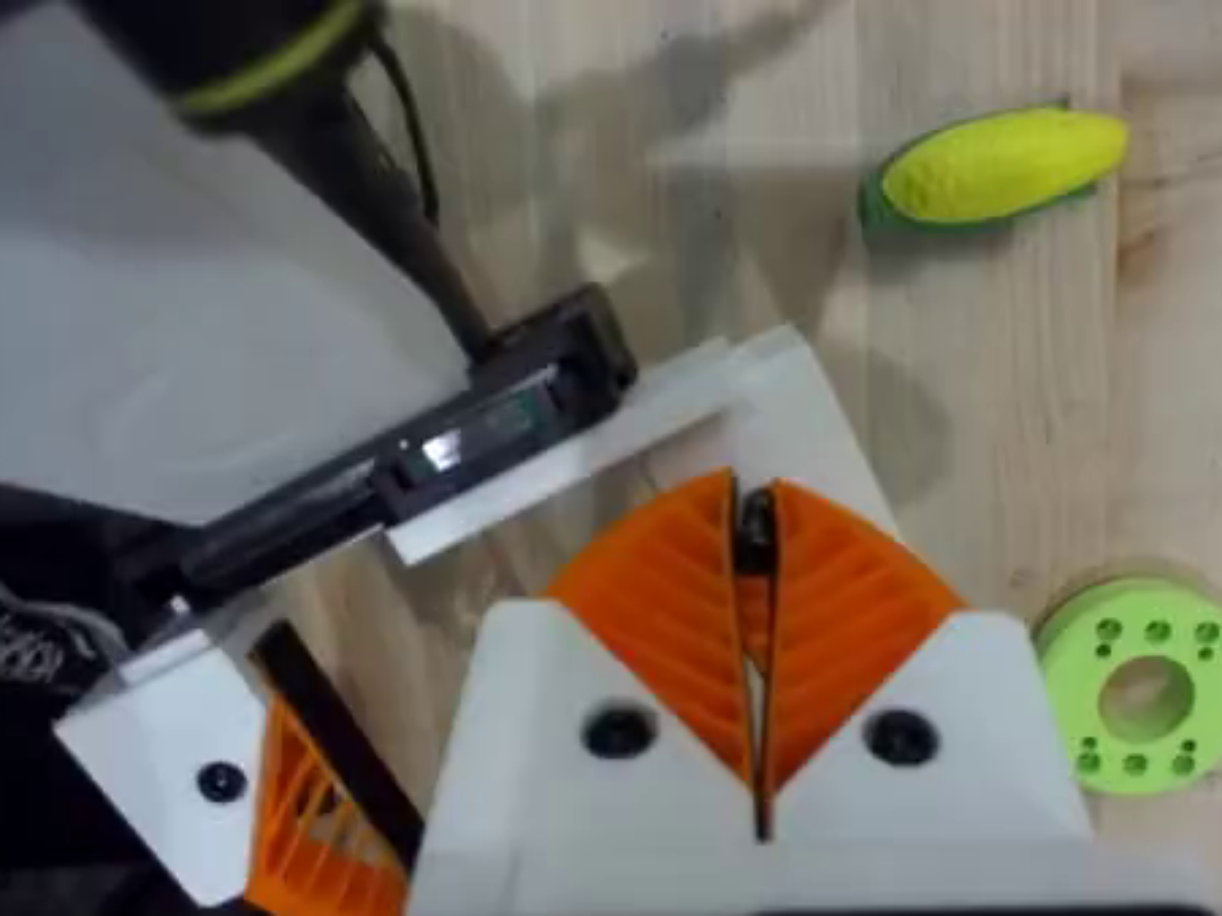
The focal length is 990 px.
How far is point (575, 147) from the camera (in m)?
0.352
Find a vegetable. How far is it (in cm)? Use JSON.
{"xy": [998, 163], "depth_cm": 33.5}
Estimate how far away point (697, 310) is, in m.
0.367
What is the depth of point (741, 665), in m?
0.149
